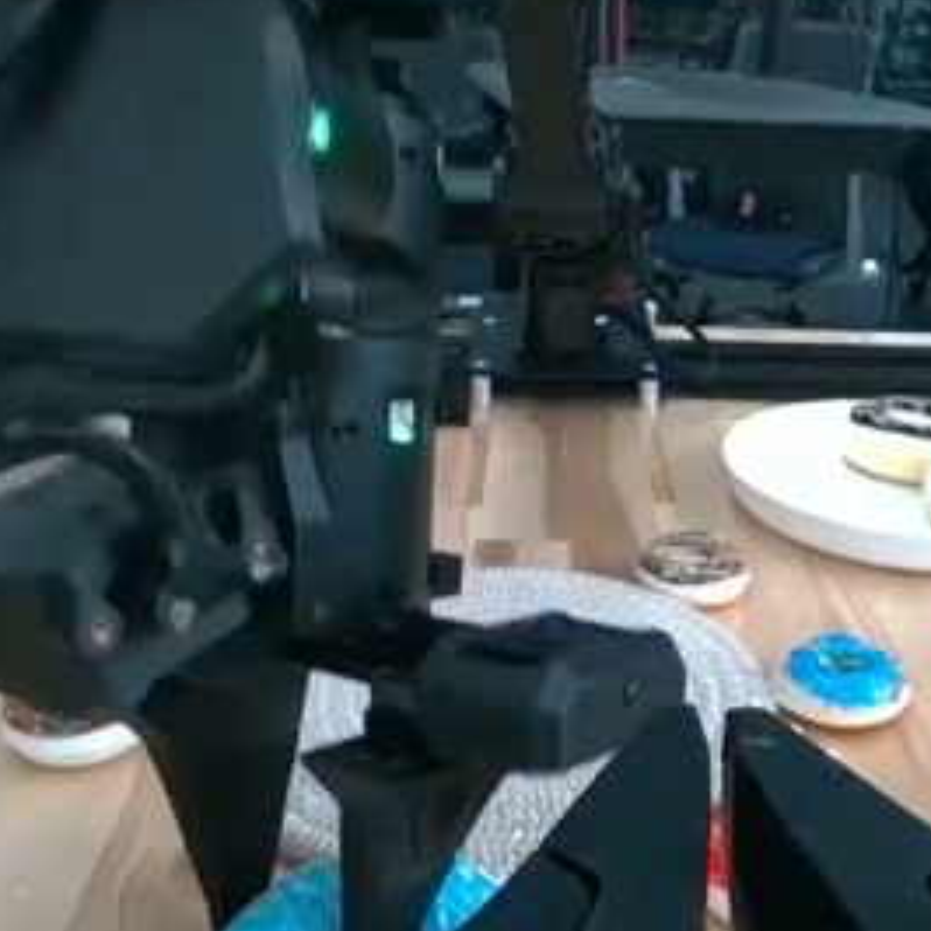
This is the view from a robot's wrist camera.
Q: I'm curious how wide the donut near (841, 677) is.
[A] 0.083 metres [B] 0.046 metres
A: B
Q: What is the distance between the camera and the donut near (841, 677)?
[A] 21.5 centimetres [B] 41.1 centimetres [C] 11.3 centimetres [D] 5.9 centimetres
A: B
